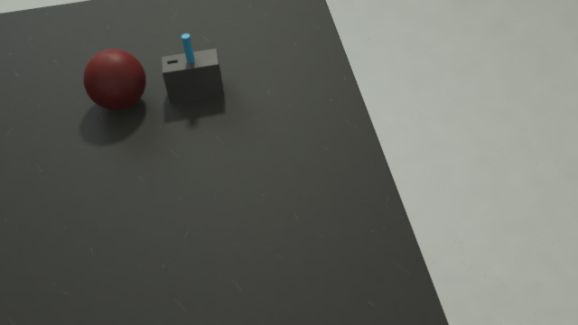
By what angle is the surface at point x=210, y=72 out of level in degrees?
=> Approx. 90 degrees
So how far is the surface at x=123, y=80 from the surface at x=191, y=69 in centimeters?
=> Approx. 7.3 cm
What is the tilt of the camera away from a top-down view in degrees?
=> Approx. 45 degrees
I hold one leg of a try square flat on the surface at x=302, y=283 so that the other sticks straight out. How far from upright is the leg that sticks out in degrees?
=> Approx. 0 degrees
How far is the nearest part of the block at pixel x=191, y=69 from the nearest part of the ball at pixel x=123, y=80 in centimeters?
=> Approx. 2.1 cm
